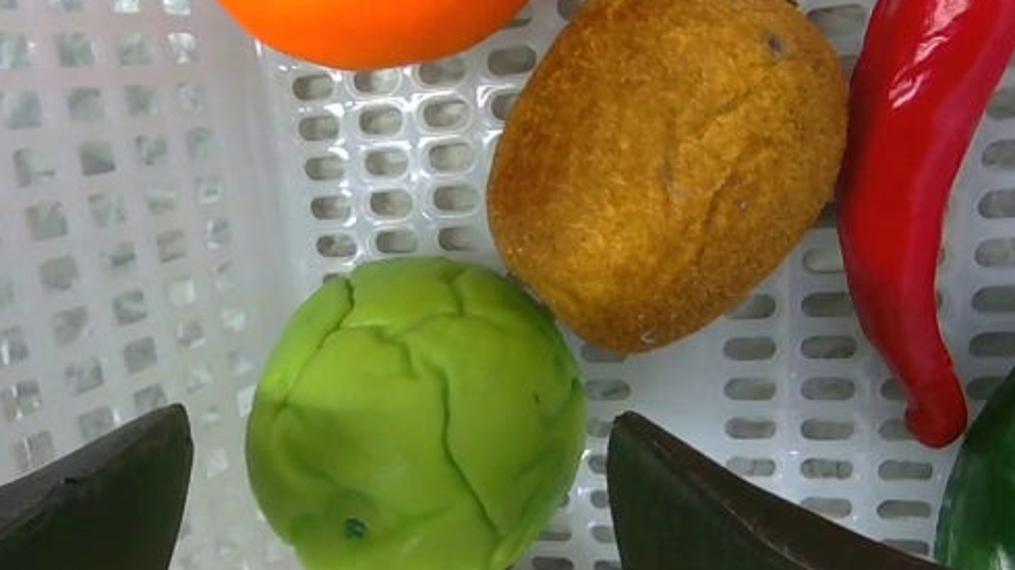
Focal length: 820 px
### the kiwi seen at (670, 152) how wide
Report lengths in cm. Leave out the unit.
6

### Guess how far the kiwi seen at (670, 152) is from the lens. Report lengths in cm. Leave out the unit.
13

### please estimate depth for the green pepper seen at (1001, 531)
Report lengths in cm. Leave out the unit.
15

